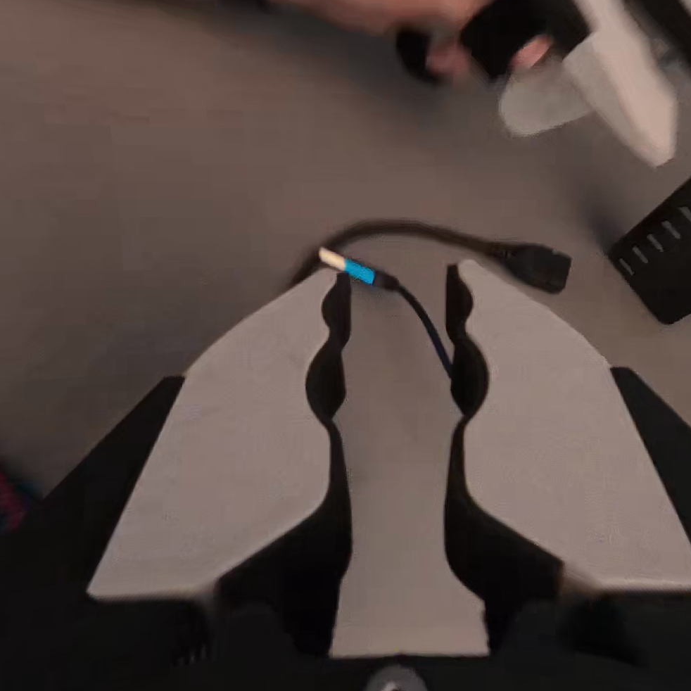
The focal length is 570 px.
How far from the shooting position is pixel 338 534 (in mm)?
76

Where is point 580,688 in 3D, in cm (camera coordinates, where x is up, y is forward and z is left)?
(-3.1, 5.1, -2.2)

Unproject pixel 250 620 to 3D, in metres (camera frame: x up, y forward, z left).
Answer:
(-0.029, 0.063, 0.009)

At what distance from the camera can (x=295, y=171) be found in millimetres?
272

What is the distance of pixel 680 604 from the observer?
0.060 m

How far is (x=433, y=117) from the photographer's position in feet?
0.985

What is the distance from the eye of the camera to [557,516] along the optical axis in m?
0.070

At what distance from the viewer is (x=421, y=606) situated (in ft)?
0.697

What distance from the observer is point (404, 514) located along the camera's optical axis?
0.223 metres

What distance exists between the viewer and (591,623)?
0.063m

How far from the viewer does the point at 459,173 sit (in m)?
0.289
